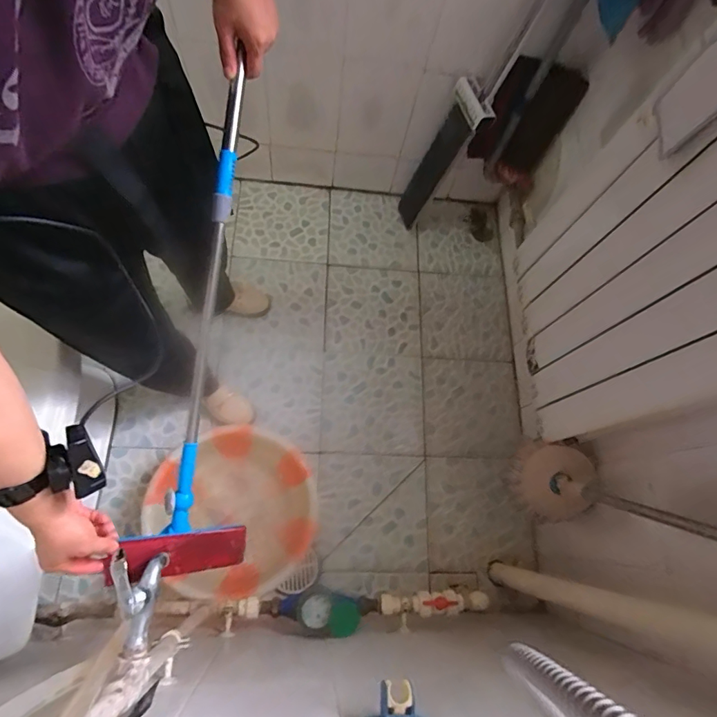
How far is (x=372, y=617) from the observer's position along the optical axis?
102.6cm

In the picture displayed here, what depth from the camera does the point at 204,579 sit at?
98.5 cm

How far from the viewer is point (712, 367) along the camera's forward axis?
682 millimetres

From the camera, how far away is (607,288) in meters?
0.883

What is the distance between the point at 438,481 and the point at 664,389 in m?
0.613

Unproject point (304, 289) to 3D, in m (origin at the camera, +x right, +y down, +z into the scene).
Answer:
(-0.168, -0.218, 1.396)

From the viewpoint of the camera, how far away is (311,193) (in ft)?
5.026

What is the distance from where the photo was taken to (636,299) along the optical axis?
2.686ft

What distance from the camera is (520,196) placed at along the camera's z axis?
127.6 cm

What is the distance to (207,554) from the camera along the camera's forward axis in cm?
62.1

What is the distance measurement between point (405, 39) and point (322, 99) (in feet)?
0.875

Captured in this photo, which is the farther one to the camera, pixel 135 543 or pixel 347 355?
pixel 347 355

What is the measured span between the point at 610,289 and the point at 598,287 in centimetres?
3.1

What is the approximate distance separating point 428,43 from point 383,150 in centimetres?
31.6

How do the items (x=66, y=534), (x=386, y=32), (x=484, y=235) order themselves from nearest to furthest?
(x=66, y=534)
(x=386, y=32)
(x=484, y=235)

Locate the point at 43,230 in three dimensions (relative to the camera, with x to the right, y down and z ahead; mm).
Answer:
(-307, -125, 432)

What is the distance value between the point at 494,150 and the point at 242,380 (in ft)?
3.241

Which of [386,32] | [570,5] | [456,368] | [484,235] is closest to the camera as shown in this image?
[570,5]

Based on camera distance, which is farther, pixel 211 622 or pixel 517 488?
pixel 517 488

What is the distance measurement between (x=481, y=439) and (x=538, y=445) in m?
0.282

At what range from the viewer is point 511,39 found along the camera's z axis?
3.370ft

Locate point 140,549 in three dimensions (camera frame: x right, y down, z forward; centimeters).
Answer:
(-27.8, 24.4, 56.7)

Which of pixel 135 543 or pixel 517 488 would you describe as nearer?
pixel 135 543
